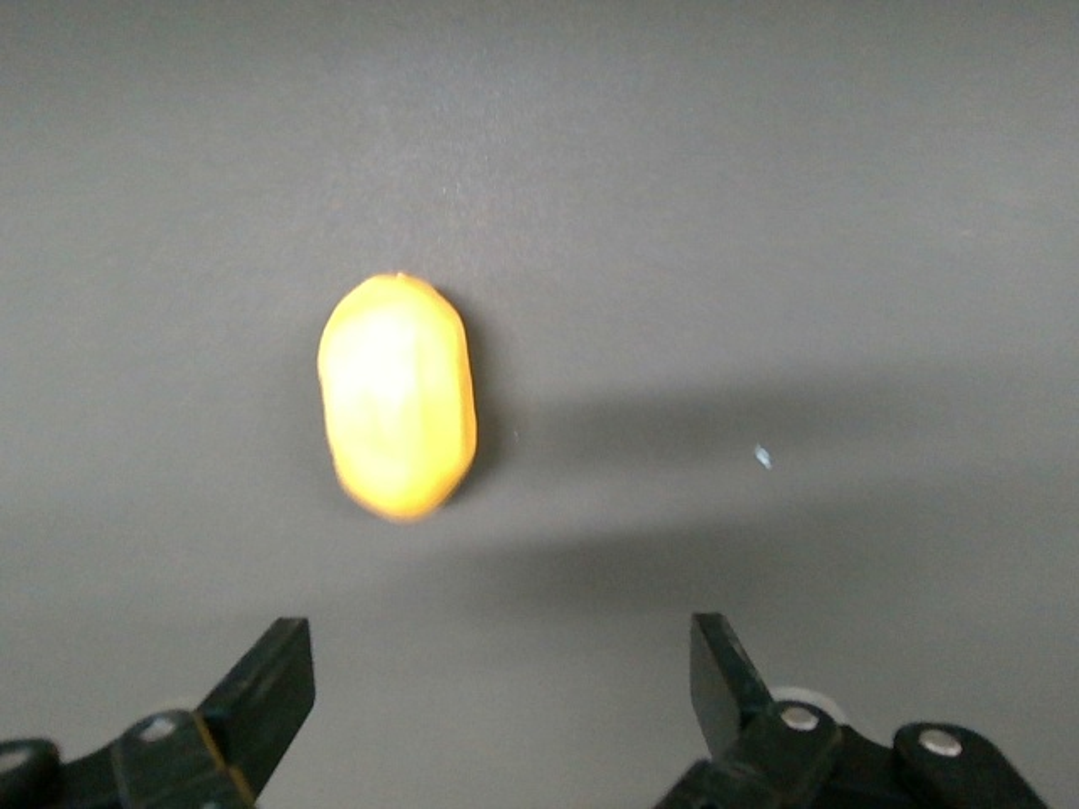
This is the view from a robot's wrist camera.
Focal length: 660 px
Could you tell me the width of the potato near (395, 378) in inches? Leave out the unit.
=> 2.1
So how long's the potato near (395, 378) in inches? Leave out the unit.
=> 3.7
